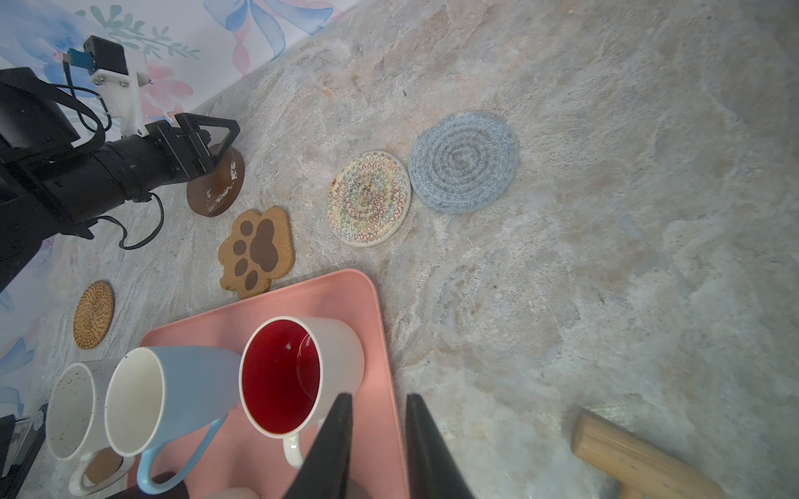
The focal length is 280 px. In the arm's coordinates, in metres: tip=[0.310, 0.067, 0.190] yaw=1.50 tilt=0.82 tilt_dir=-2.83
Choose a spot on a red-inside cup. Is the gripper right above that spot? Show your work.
Red-inside cup: pixel (281, 373)
Spot straight below the gripper: (457, 364)
Error right in the image ≈ -0.166 m
Error up in the image ≈ -0.011 m
Image right, in the arm's axes = (cos(yaw), sin(yaw)) = (cos(1.50), sin(1.50)) = (0.071, 0.997)
Image up, in the arm's axes = (-sin(yaw), cos(yaw)) = (-0.997, 0.071)
Move = error right × image right + error up × image up = -0.166 × (0.071, 0.997) + (-0.011) × (-0.997, 0.071) = (-0.001, -0.166) m
New position = tip + move = (0.310, 0.067) + (-0.001, -0.166) = (0.309, -0.099) m
Distance to move = √((-0.001)² + (-0.166)²) = 0.166 m
Lined up (within 0.02 m)? 0.166 ≥ 0.02, so no
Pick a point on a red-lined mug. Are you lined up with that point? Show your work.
Red-lined mug: pixel (303, 354)
Spot straight below the gripper: (457, 364)
Error right in the image ≈ -0.158 m
Error up in the image ≈ 0.005 m
Image right, in the arm's axes = (cos(yaw), sin(yaw)) = (cos(1.50), sin(1.50)) = (0.071, 0.997)
Image up, in the arm's axes = (-sin(yaw), cos(yaw)) = (-0.997, 0.071)
Move = error right × image right + error up × image up = -0.158 × (0.071, 0.997) + 0.005 × (-0.997, 0.071) = (-0.016, -0.157) m
New position = tip + move = (0.310, 0.067) + (-0.016, -0.157) = (0.294, -0.090) m
Distance to move = √((-0.016)² + (-0.157)²) = 0.158 m
Lined up (within 0.02 m)? 0.158 ≥ 0.02, so no
